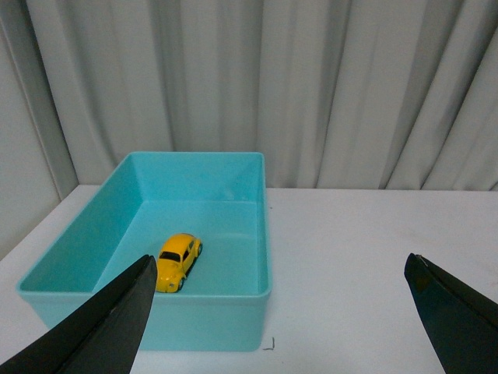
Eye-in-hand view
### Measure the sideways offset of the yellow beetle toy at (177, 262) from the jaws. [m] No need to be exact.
Probably 0.10 m left.

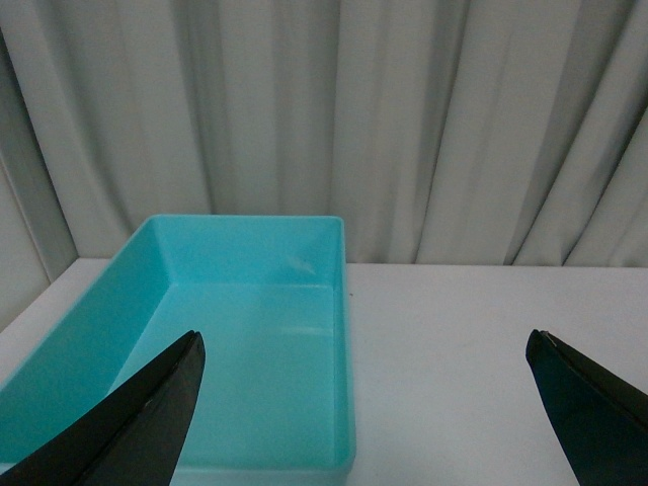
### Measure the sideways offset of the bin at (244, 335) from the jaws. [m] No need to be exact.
Probably 0.10 m left.

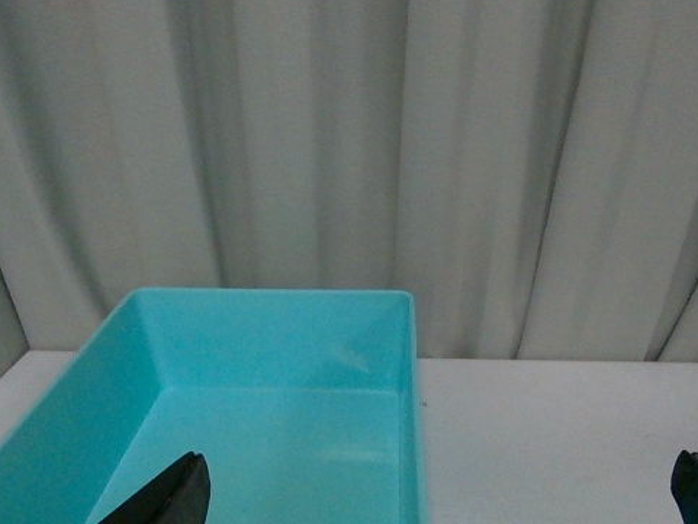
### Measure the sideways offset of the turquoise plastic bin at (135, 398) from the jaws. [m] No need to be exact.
Probably 0.21 m left.

